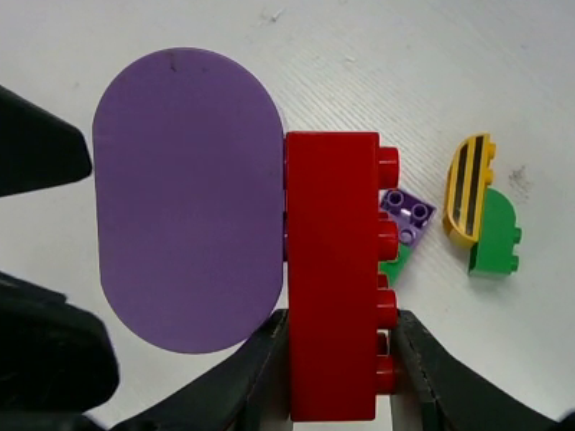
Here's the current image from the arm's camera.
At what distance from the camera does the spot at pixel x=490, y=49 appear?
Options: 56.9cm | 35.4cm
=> 35.4cm
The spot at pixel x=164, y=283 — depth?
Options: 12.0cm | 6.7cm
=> 12.0cm
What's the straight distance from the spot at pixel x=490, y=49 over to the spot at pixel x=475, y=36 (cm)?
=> 1.3cm
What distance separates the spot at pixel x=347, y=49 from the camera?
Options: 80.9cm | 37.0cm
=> 37.0cm
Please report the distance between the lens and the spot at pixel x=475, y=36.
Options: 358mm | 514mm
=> 358mm
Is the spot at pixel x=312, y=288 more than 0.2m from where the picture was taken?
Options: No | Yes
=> No
